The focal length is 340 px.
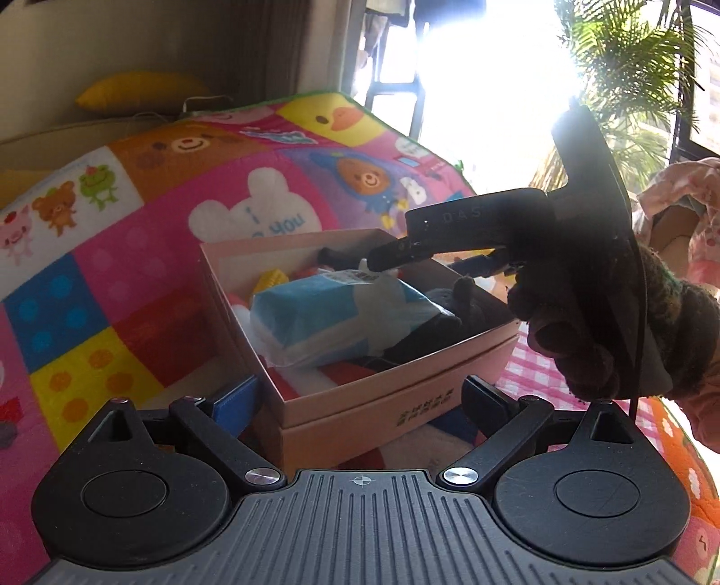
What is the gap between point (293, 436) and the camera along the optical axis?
0.440 feet

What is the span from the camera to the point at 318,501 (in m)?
0.054

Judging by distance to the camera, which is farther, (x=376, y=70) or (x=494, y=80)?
(x=376, y=70)

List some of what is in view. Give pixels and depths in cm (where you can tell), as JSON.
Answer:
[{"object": "potted palm", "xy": [630, 90]}, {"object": "pink cardboard box", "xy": [383, 387], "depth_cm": 16.0}]

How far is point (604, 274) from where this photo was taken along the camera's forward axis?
0.149 m

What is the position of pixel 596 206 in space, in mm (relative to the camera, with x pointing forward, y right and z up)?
(140, 123, 47)

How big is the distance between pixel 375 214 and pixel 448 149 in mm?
2226

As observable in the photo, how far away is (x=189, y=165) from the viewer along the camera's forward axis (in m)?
0.336

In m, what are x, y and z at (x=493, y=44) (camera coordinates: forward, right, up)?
(1.602, 0.865, 1.641)

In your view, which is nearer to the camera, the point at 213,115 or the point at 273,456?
the point at 273,456

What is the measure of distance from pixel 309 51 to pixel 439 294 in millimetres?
630

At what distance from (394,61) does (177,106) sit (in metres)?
2.556

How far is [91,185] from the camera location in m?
0.266

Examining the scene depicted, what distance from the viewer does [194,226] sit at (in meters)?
0.319

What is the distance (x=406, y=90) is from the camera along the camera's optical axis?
2.476m

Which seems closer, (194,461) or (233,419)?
(194,461)

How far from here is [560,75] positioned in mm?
1292

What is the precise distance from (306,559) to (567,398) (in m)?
0.302
